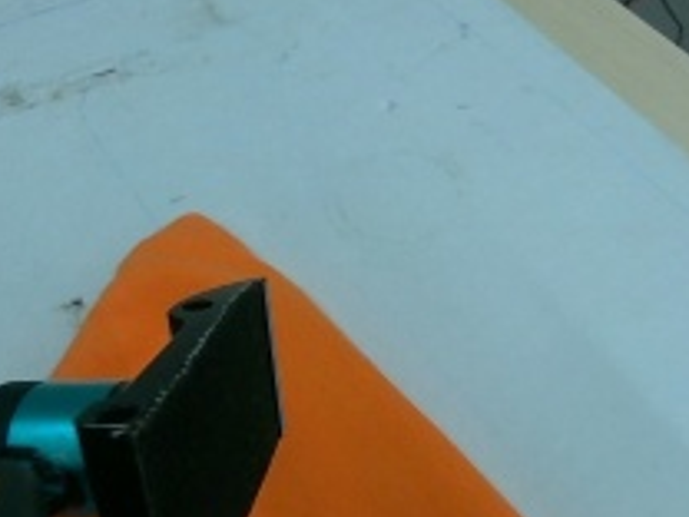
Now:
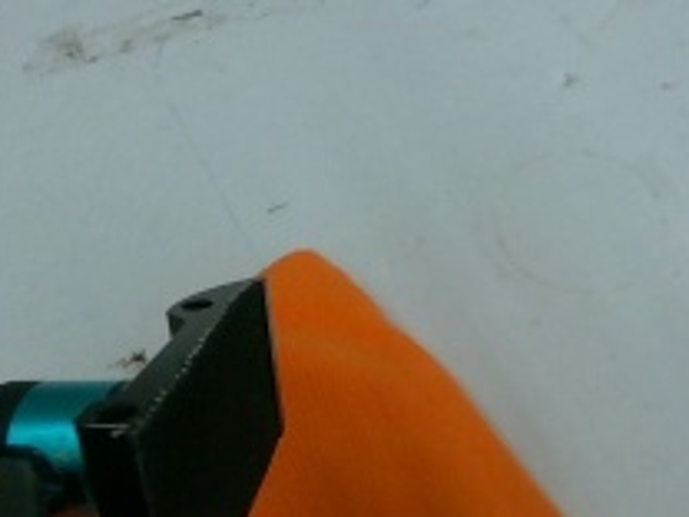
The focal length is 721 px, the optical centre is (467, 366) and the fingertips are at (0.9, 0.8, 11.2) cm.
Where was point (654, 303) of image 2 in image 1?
[451, 246]
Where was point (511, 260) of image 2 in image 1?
[349, 223]
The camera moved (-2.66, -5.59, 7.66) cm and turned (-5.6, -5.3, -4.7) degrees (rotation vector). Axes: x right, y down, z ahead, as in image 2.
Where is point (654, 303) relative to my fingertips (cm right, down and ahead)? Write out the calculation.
In image 1: (451, 246)
Lens distortion: small
Corrected for the turn = (451, 246) rotated by (5.6, 5.3, 4.7) degrees = (531, 174)
Shift in y = 174 - 303 = -129 px
Pixels from centre = 174 - 366 = -192 px
Depth = (focal length × move down - pixels from centre × move ahead) / shift = (721 × (-5.59) - (-192) × 7.66) / (-129) = (-4030.39 - (-1470.72)) / (-129) = -2559.67 / (-129) = 19.8 cm
Right of the camera = (x - centre x) × depth / focal length = (654 - 467) × 19.8 / 721 = 5.1 cm
Down from the camera = (y - centre y) × depth / focal length = (303 - 366) × 19.8 / 721 = -1.7 cm
From the fingertips = (right, down, depth) - fingertips = (5.1, -1.7, 19.8) - (0.9, 0.8, 11.2) = (4.2, -2.5, 8.6) cm
If I closed now, would that point be between the fingertips? no
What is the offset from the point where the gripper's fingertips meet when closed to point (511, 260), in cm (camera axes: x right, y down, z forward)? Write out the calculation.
In image 1: (349, 223)
Lens distortion: small
Corrected for the turn = (349, 223) rotated by (5.6, 5.3, 4.7) degrees = (430, 143)
Shift in y = 143 - 260 = -117 px
Pixels from centre = 143 - 366 = -223 px
Depth = (focal length × move down - pixels from centre × move ahead) / shift = (721 × (-5.59) - (-223) × 7.66) / (-117) = (-4030.39 - (-1708.18)) / (-117) = -2322.21 / (-117) = 19.8 cm
Right of the camera = (x - centre x) × depth / focal length = (511 - 467) × 19.8 / 721 = 1.2 cm
Down from the camera = (y - centre y) × depth / focal length = (260 - 366) × 19.8 / 721 = -2.9 cm
From the fingertips = (right, down, depth) - fingertips = (1.2, -2.9, 19.8) - (0.9, 0.8, 11.2) = (0.3, -3.7, 8.6) cm
If I closed now, would that point be between the fingertips? no
